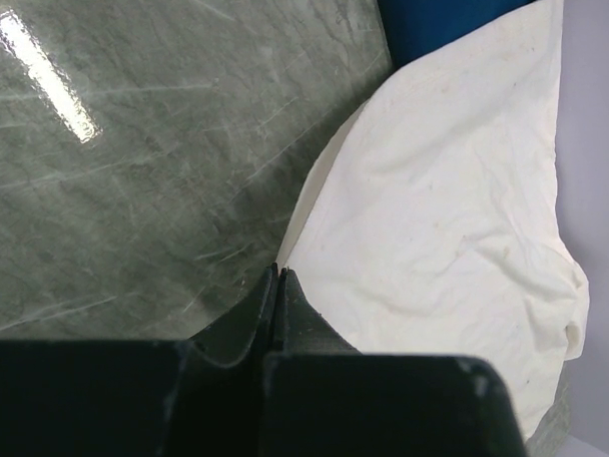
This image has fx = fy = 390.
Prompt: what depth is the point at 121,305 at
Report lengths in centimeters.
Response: 21.6 cm

